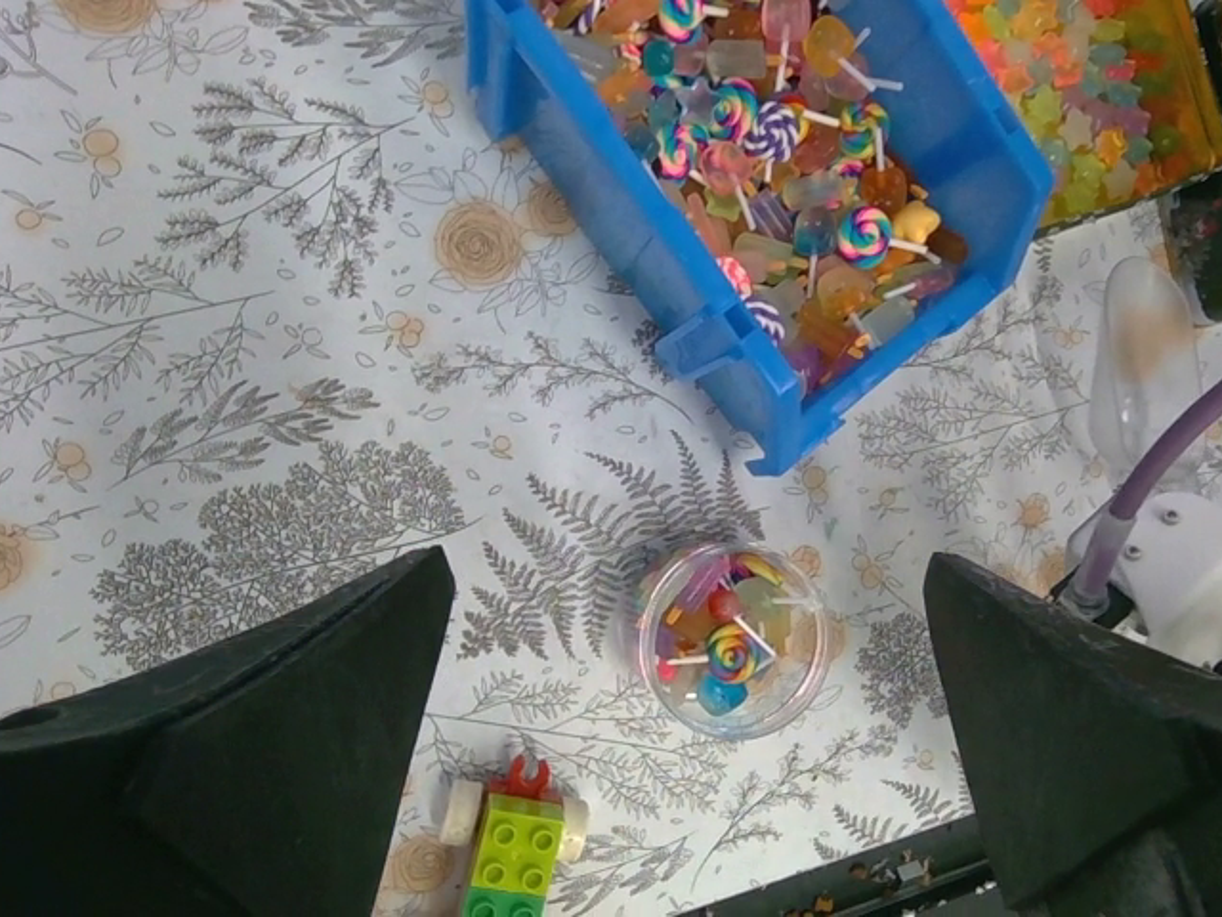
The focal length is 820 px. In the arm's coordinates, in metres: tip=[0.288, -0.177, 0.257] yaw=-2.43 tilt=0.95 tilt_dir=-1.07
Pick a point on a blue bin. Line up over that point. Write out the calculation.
Blue bin: at (961, 144)
Spot straight below the gripper: (546, 530)
Gap right in the image ≈ 0.162 m
Gap up in the image ≈ 0.164 m
Image right, in the arm's axes = (cos(yaw), sin(yaw)) = (cos(-2.43), sin(-2.43)) = (-0.757, -0.653)
Image up, in the arm's axes = (-sin(yaw), cos(yaw)) = (0.653, -0.757)
Move = gap right · image right + gap up · image up = 0.162 · (-0.757, -0.653) + 0.164 · (0.653, -0.757) = (-0.016, -0.230) m
Goal = tip + move = (0.288, -0.177) + (-0.016, -0.230) = (0.272, -0.407) m
Distance to move = √((-0.016)² + (-0.230)²) = 0.231 m
Lined up before the move (within 0.02 m)? 0.231 ≥ 0.02, so no
